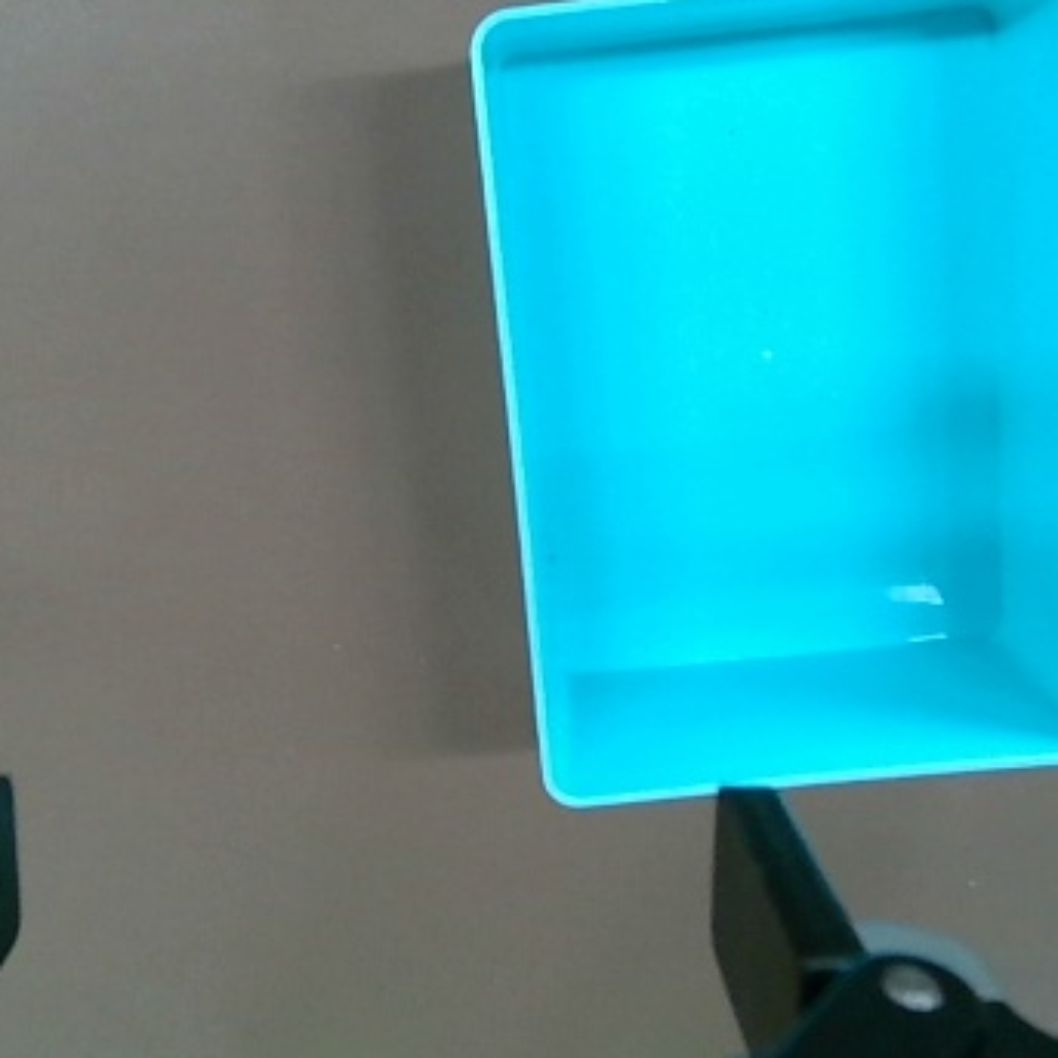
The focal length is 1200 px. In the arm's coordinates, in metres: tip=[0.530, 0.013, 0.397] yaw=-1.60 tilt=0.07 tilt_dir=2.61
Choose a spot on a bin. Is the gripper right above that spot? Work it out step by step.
Bin: at (815, 374)
Going straight down, the gripper lands at: (453, 350)
Gap right in the picture ≈ 0.168 m
Gap up in the picture ≈ -0.012 m
Picture right, in the arm's axes = (cos(yaw), sin(yaw)) = (cos(-1.60), sin(-1.60)) = (-0.029, -1.000)
Picture up, in the arm's axes = (-sin(yaw), cos(yaw)) = (1.000, -0.029)
Move = gap right × picture right + gap up × picture up = 0.168 × (-0.029, -1.000) + (-0.012) × (1.000, -0.029) = (-0.017, -0.168) m
New position = tip + move = (0.530, 0.013) + (-0.017, -0.168) = (0.513, -0.155) m
Distance to move = √((-0.017)² + (-0.168)²) = 0.169 m
Lined up (within 0.02 m)? 0.169 ≥ 0.02, so no
